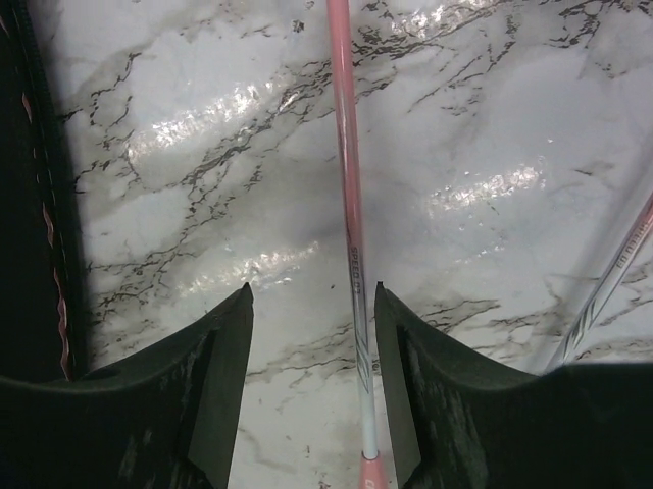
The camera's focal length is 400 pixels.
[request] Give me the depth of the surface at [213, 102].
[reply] Roughly 6.1in.
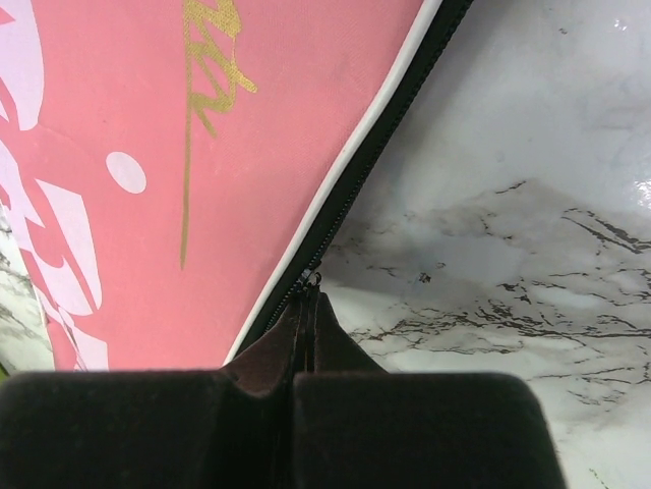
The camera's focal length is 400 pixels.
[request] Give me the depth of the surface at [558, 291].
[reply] Roughly 4.6in.
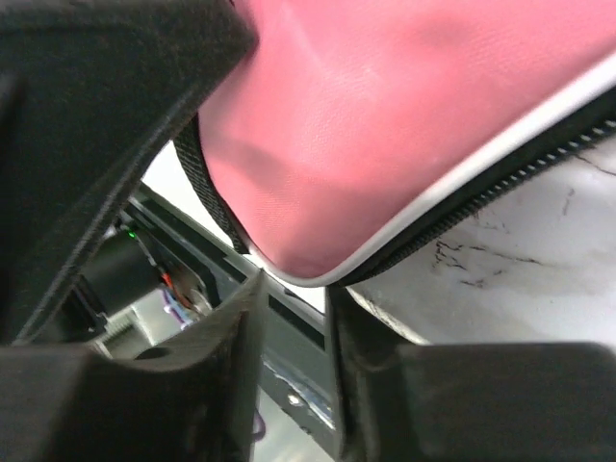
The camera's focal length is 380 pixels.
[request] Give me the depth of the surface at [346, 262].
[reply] Roughly 3.5in.
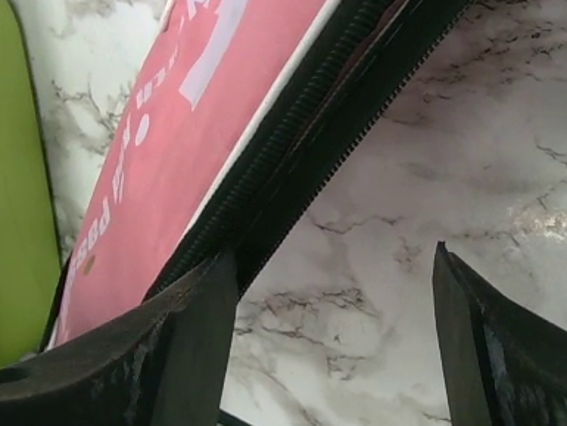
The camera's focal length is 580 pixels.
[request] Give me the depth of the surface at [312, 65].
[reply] Roughly 4.8in.
